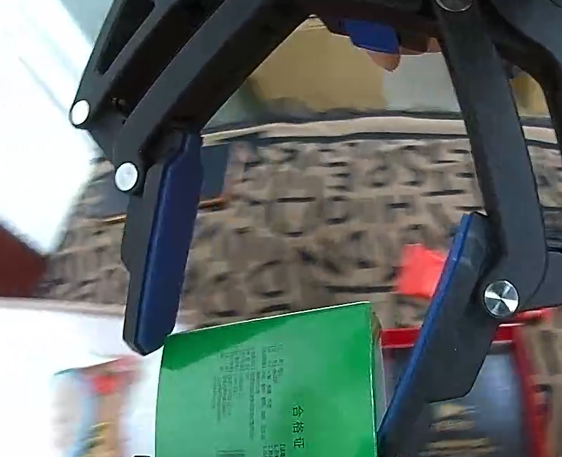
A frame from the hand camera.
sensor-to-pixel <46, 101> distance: 19 inches
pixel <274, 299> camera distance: 13 inches
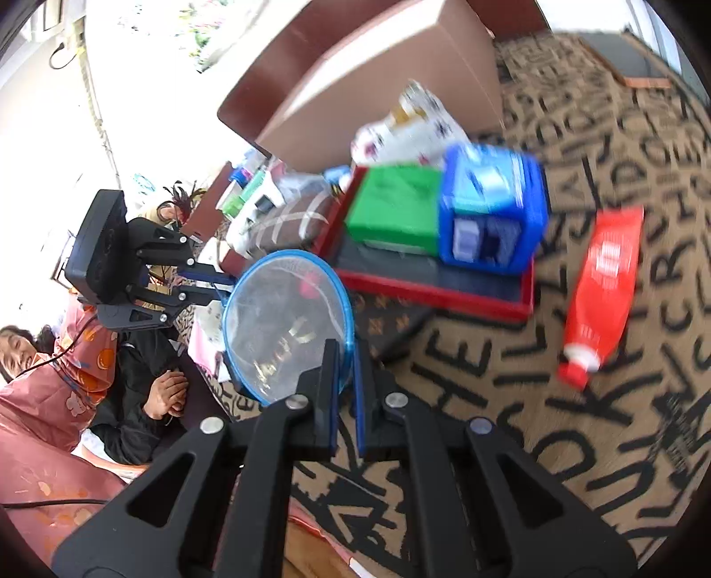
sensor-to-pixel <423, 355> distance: 6 inches
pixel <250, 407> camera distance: 10 inches
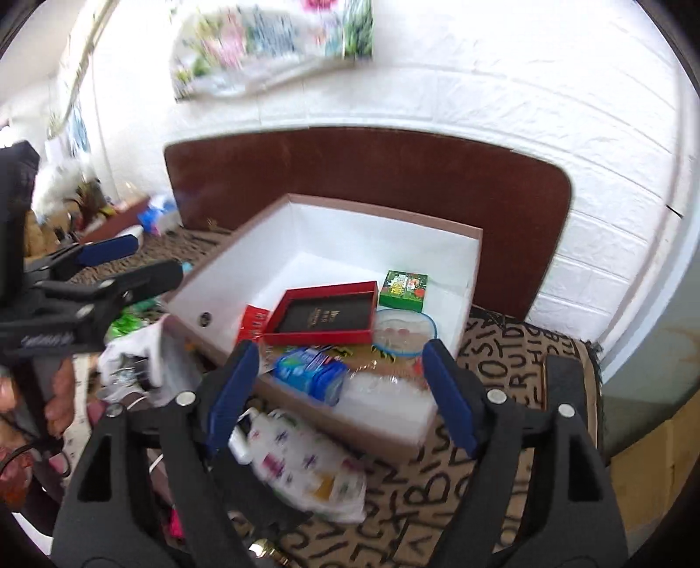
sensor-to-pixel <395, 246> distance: 14 inches
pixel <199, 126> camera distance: 18 inches
